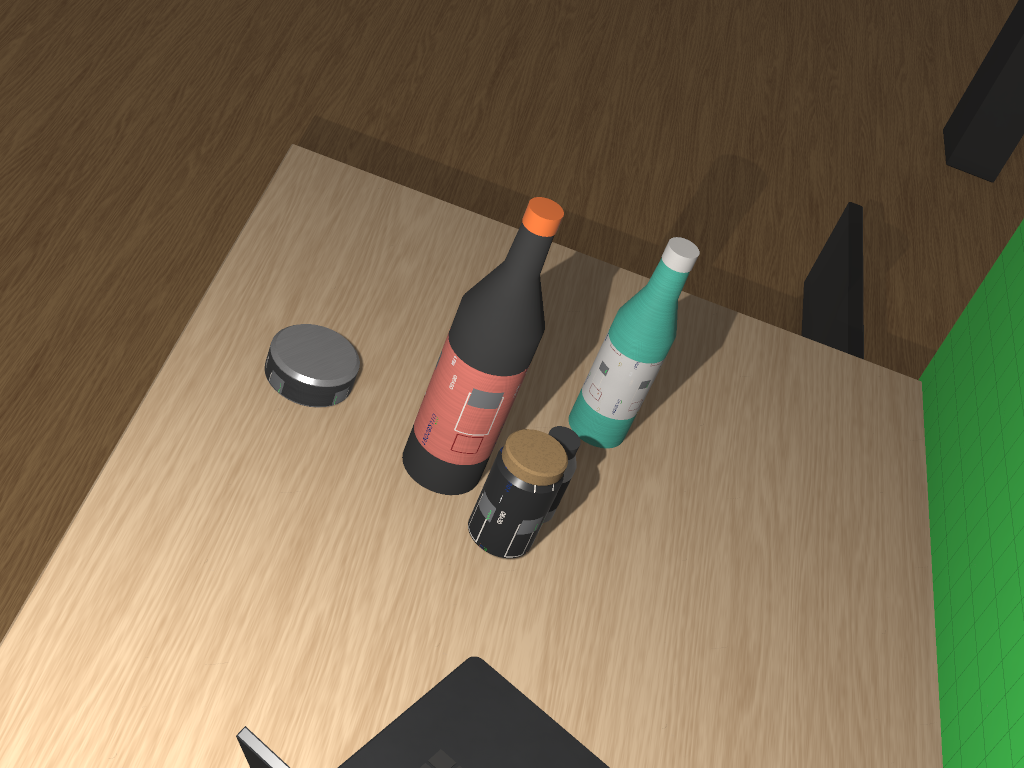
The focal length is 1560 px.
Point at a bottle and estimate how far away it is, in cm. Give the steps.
Pixel: (483, 362)
Endpoints: (450, 328), (530, 362)
Size in pixels = √((530 − 450)² + (362 − 328)²) = 87 px
Physical size ≈ 7.4 cm
Depth = focal length × physical size / size in pixels = 1560 × 7.4 / 87 = 132.7 cm
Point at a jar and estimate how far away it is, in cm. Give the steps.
Pixel: (518, 493)
Endpoints: (489, 552), (546, 434)
Size in pixels = √((546 − 489)² + (552 − 434)²) = 131 px
Physical size ≈ 11.8 cm
Depth = focal length × physical size / size in pixels = 1560 × 11.8 / 131 = 140.5 cm
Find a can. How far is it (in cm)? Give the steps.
Pixel: (311, 365)
Endpoints: (268, 351), (354, 379)
Size in pixels = √((354 − 268)² + (379 − 351)²) = 90 px
Physical size ≈ 8.3 cm
Depth = focal length × physical size / size in pixels = 1560 × 8.3 / 90 = 143.9 cm
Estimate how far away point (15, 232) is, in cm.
258.4
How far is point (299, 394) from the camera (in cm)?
143.3
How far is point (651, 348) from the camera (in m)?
1.453
